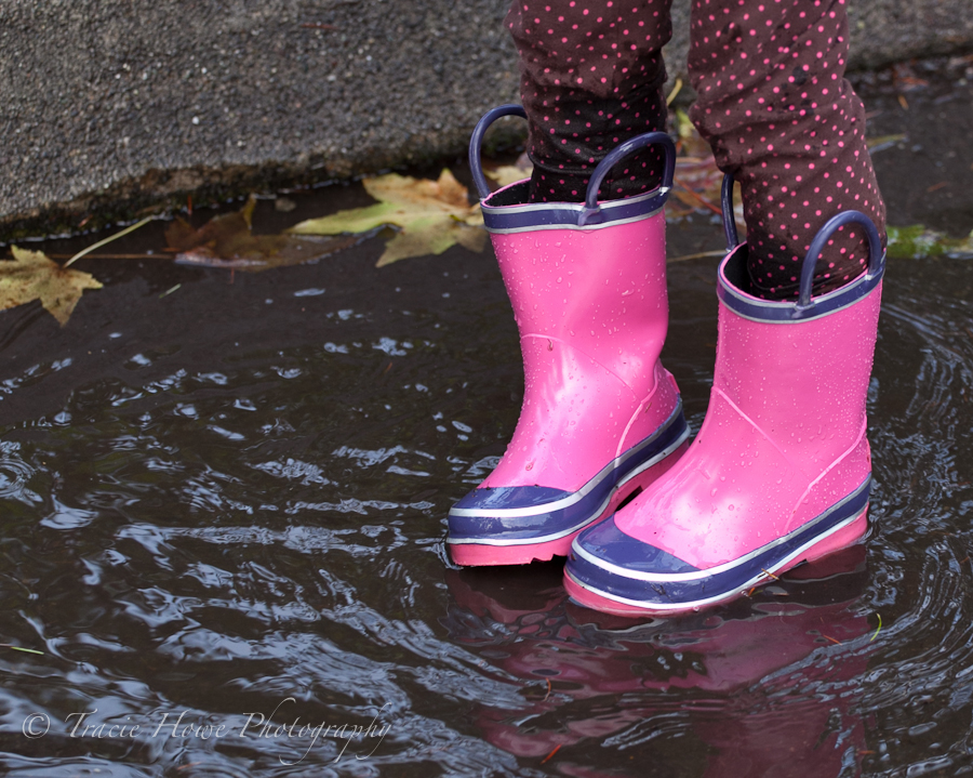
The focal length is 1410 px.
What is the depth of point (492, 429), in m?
0.795
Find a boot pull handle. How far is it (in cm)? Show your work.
Location: (823, 244)
Edge pixels: (795, 308), (874, 223)
Size in pixels = √((874 - 795)² + (308 - 223)²) = 116 px
Physical size ≈ 5.2 cm
Depth = focal length · physical size / size in pixels = 1410 · 5.2 / 116 = 63.2 cm
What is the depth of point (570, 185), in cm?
69.9
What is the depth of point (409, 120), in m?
1.097
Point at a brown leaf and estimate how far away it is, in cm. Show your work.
Location: (245, 245)
Edge pixels: (165, 240), (351, 245)
Size in pixels = √((351 - 165)² + (245 - 240)²) = 186 px
Physical size ≈ 13.2 cm
Depth = focal length · physical size / size in pixels = 1410 · 13.2 / 186 = 100.1 cm
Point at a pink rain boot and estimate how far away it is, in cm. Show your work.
Location: (576, 363)
Edge pixels: (550, 557), (612, 152)
Size in pixels = √((612 - 550)² + (557 - 152)²) = 410 px
Physical size ≈ 20.8 cm
Depth = focal length · physical size / size in pixels = 1410 · 20.8 / 410 = 71.5 cm
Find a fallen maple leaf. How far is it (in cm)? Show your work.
Location: (411, 215)
Edge pixels: (288, 231), (482, 215)
Size in pixels = √((482 - 288)² + (231 - 215)²) = 195 px
Physical size ≈ 14.1 cm
Depth = focal length · physical size / size in pixels = 1410 · 14.1 / 195 = 102.0 cm
